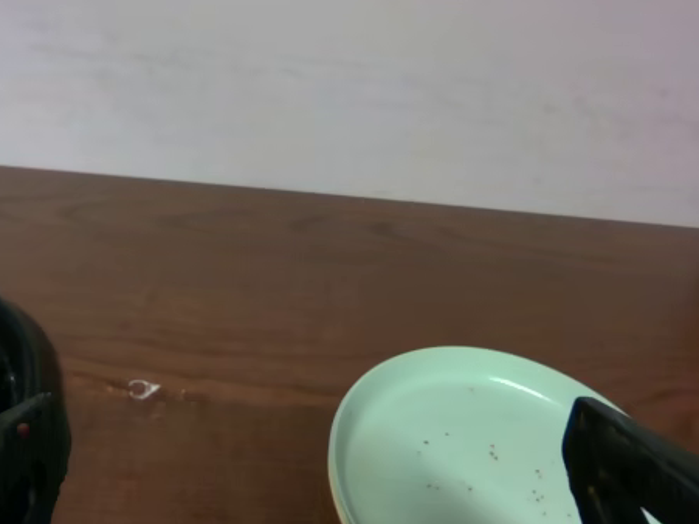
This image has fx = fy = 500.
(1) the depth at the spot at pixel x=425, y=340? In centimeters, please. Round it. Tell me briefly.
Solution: About 42 cm from the camera.
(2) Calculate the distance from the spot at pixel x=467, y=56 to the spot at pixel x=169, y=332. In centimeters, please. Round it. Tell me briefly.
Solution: ~43 cm
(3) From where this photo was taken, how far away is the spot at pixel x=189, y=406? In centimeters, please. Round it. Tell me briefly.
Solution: 32 cm from the camera.
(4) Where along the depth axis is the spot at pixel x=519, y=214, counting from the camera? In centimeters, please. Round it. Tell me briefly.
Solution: It's 70 cm away.
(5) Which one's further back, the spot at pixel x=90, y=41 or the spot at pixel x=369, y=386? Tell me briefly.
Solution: The spot at pixel x=90, y=41 is further away.
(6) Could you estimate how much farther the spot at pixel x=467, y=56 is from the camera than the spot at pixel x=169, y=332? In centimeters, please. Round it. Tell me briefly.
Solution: Around 19 cm deeper.
